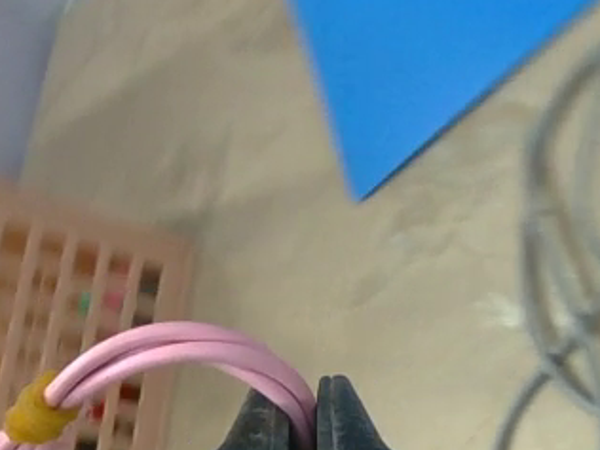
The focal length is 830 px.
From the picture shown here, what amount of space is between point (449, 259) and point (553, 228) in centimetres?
4.9

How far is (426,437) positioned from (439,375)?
0.083ft

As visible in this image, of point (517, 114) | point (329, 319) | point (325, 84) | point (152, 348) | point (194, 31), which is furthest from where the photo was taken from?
point (194, 31)

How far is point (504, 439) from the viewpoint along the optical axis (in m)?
0.29

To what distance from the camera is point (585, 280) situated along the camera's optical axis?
28.9 cm

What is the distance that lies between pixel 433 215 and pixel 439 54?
7.8 centimetres

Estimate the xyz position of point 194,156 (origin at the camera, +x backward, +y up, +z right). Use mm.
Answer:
(-544, 43, -68)

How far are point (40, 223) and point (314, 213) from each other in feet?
0.49

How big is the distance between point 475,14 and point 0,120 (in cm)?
66.1

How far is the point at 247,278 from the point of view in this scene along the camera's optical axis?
1.483 feet

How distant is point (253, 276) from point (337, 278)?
0.07 m

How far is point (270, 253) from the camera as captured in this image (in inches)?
17.40

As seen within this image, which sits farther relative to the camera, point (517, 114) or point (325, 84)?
point (325, 84)

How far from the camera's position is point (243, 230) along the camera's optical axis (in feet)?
1.54

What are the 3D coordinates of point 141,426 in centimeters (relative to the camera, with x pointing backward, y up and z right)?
(-45.8, -11.4, -8.9)

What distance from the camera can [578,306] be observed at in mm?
287

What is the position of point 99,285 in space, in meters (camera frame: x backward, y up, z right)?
(-0.464, -0.035, -0.112)

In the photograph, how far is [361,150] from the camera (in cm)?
40.5

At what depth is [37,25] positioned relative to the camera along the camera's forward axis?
37.05 inches

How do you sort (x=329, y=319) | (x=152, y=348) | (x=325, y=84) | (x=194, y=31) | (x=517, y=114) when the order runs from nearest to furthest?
1. (x=152, y=348)
2. (x=517, y=114)
3. (x=329, y=319)
4. (x=325, y=84)
5. (x=194, y=31)

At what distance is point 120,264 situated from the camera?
1.596 feet

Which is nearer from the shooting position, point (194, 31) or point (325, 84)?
point (325, 84)

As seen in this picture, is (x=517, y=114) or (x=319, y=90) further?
(x=319, y=90)
